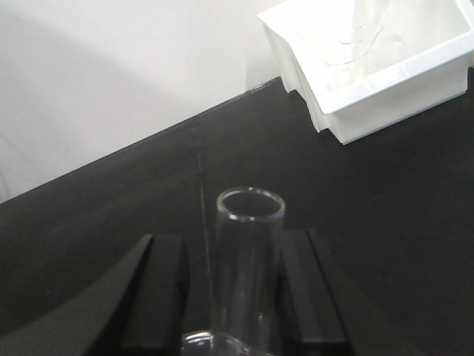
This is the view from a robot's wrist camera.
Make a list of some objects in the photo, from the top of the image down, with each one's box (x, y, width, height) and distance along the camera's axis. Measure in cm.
white plastic bin: [258, 0, 216, 144], 32.6 cm
clear drinking glass: [210, 187, 75, 169], 9.9 cm

